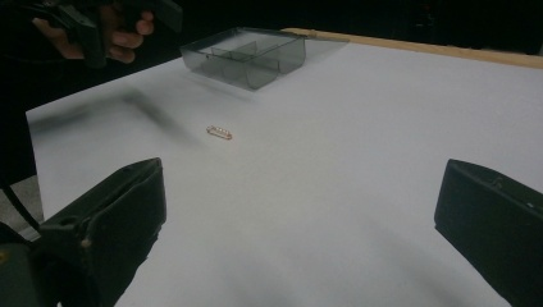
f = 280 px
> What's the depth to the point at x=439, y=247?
About 17.1 centimeters
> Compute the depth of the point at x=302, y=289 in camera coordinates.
About 16.3 centimeters
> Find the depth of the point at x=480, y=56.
About 36.8 centimeters
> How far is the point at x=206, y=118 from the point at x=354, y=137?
About 18.0 centimeters
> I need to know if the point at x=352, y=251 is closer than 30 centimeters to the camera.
Yes
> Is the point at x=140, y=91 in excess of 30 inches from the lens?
No
